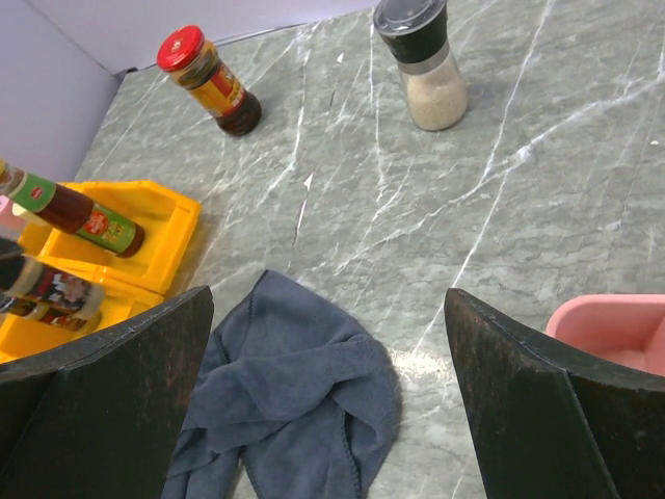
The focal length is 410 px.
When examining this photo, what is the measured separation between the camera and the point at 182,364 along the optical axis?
0.124 meters

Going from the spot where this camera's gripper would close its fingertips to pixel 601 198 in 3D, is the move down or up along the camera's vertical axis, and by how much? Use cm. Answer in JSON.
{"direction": "up", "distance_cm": 6.0}

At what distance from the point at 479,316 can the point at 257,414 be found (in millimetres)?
297

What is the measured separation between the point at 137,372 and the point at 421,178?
365mm

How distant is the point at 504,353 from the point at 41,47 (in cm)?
93.4

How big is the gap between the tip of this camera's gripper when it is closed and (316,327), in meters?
0.249

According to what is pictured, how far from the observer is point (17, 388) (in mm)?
63

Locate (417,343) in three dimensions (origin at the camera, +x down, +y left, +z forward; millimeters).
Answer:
(83, -67, 354)

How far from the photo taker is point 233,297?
460 mm

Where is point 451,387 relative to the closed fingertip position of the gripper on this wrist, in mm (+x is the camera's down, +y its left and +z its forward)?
(94, -95, 179)

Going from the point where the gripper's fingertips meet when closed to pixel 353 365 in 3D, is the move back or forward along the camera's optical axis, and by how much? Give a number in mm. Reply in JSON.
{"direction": "forward", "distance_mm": 188}

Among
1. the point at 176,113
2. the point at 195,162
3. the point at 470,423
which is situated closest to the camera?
the point at 470,423

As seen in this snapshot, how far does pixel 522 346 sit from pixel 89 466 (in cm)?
9.3

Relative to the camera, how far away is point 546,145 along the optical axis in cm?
37.9

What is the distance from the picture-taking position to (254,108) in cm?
55.3

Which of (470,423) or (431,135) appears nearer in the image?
(470,423)

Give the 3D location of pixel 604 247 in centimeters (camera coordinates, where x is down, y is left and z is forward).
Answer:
(0.0, -21.1, 32.3)

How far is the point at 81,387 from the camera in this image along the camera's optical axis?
0.253 feet

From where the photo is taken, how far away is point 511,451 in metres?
0.091

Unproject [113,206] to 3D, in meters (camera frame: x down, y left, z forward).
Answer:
(-0.057, 0.312, 0.560)

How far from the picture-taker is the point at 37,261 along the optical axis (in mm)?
390

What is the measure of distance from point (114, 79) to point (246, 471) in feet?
2.731

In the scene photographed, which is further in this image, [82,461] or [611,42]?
[611,42]

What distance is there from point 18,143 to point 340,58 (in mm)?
575

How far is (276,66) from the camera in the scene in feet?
1.991

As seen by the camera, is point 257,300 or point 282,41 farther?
point 282,41

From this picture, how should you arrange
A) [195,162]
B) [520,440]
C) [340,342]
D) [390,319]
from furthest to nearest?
[195,162] → [390,319] → [340,342] → [520,440]
